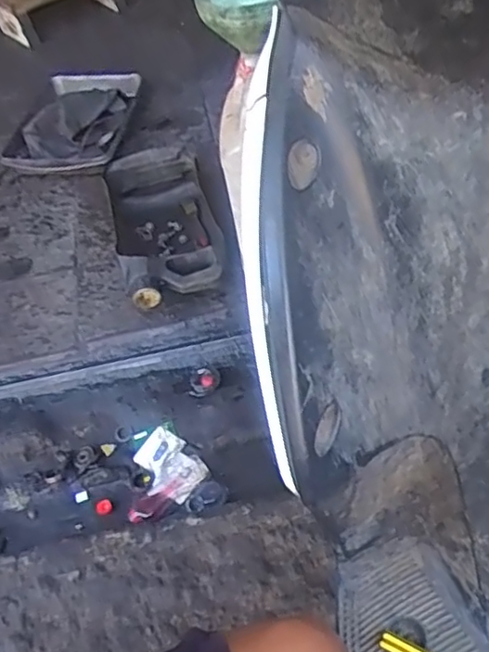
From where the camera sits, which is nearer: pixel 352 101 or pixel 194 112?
pixel 352 101

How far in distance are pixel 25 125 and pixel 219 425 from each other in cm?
85.9

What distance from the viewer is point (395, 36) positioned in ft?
0.850

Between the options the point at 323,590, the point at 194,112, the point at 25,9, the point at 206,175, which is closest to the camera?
the point at 323,590

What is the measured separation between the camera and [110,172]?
4.047ft

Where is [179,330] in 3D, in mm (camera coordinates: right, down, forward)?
(-108, 10, 1062)

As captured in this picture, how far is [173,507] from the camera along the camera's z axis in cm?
88.6

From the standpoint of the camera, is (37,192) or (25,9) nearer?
(37,192)

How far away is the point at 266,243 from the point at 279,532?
588mm

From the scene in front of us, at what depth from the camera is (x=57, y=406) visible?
102.9 centimetres

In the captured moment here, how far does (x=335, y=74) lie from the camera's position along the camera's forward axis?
12.77 inches

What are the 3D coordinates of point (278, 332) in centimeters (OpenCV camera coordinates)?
(1.9, 0.4, 33.2)

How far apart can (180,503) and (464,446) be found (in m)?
0.577

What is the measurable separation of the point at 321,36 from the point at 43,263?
0.976 metres

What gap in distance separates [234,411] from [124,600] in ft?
1.027

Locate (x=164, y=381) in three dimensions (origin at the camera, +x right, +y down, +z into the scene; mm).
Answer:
(-130, 94, 1030)

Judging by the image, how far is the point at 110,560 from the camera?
821mm

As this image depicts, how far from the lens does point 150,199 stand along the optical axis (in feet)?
4.189

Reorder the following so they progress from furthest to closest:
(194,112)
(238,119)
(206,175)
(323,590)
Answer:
1. (194,112)
2. (206,175)
3. (238,119)
4. (323,590)

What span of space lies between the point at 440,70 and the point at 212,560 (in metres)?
0.691

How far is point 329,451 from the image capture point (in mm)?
362

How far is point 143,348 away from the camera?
1056mm

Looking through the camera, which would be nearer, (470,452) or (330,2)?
(330,2)
